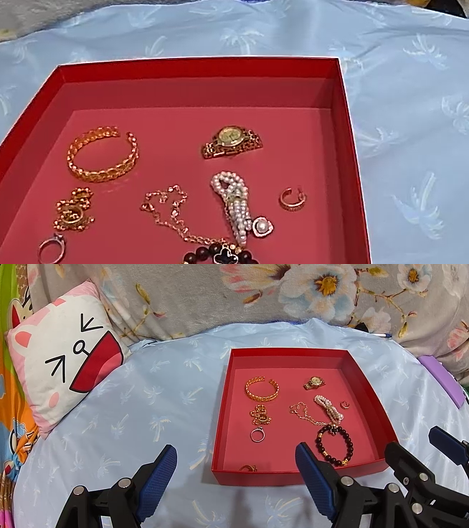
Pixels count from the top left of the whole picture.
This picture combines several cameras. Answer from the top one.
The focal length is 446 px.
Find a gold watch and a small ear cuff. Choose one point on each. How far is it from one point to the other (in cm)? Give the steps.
Gold watch: at (232, 141), depth ≈ 32.7 cm
Small ear cuff: at (293, 196), depth ≈ 30.2 cm
Difference in the image plane ≈ 5.8 cm
Depth difference = 32.7 - 30.2 = 2.5 cm
Total distance = √(difference in the image plane² + depth difference²) = √(5.8² + 2.5²) = 6.3 cm
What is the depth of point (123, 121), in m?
0.369
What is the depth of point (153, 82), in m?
0.364
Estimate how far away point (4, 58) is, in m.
0.450
